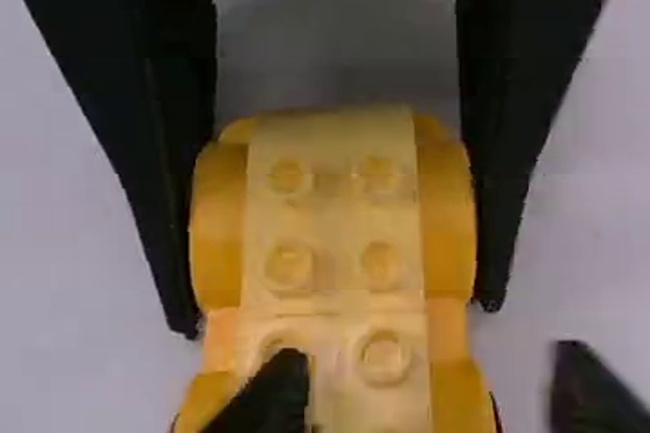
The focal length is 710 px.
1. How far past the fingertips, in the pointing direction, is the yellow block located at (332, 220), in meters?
around 0.037 meters
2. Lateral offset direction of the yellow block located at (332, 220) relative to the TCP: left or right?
left
